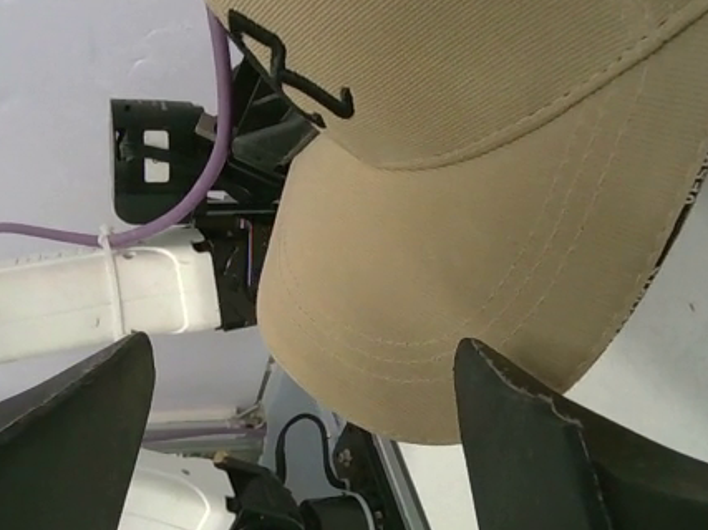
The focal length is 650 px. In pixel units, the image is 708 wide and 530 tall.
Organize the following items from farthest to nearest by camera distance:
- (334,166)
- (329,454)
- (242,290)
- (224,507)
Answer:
(329,454) → (224,507) → (242,290) → (334,166)

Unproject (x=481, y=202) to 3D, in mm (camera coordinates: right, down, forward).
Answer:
(30, -15, 157)

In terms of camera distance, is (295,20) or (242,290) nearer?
(295,20)

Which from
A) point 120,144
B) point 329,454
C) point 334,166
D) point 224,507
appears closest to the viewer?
point 334,166

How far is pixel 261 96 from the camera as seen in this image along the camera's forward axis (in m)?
0.29

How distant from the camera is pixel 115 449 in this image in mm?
120

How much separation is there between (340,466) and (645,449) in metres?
0.54

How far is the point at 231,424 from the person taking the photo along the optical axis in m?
0.86

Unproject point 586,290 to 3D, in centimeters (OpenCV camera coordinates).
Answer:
(4.9, 0.5, 13.9)

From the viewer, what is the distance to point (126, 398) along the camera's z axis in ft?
0.41

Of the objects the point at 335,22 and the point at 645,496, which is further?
the point at 335,22

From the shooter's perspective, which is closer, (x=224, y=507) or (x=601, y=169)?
(x=601, y=169)

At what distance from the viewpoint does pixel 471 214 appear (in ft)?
0.52

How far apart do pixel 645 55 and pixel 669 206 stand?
0.095ft

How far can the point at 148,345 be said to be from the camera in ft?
0.46

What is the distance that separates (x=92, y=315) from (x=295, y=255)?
0.687ft

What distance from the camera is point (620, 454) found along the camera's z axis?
0.08 meters

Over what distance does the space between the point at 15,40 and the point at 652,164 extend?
523 mm

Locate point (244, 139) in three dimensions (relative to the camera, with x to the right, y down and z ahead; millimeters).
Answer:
(-47, -54, 279)

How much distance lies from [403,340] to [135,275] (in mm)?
242

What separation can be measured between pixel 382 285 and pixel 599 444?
103 millimetres

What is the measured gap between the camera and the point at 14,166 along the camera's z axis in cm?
57.3

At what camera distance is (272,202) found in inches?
15.34
